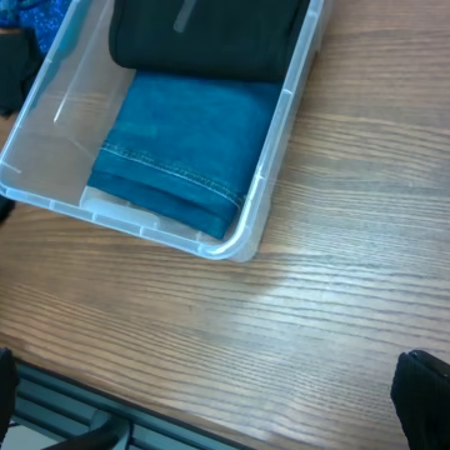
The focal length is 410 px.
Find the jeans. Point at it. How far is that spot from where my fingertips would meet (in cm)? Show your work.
Where the fingertips would meet: at (203, 372), depth ~ 9.5 cm
Jeans: at (175, 164), depth ~ 44.1 cm
Forward = object depth - fingertip depth = 44.1 - 9.5 = 34.6 cm
Right of the fingertips ~ -3.0 cm
Down from the fingertips ~ -9.9 cm
Distance = sqrt(forward**2 + right**2 + down**2) = sqrt(34.6**2 + (-3.0)**2 + (-9.9)**2) = 36.1 cm
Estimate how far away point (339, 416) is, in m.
0.382
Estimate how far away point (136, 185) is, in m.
0.456
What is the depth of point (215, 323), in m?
0.441
